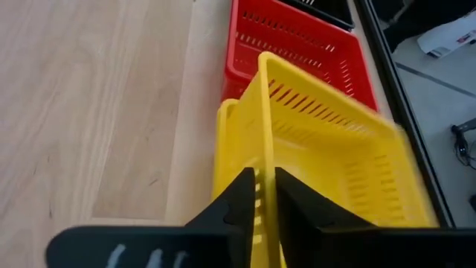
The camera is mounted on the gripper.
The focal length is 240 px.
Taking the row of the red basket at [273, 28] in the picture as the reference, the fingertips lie below it.
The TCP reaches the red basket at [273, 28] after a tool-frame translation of 0.027 meters right, 0.073 meters up and 0.185 meters forward.
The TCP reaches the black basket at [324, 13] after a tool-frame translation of 0.088 meters right, 0.090 meters up and 0.212 meters forward.
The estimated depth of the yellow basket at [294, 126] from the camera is 0.185 meters.
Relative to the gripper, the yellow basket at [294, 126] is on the right.
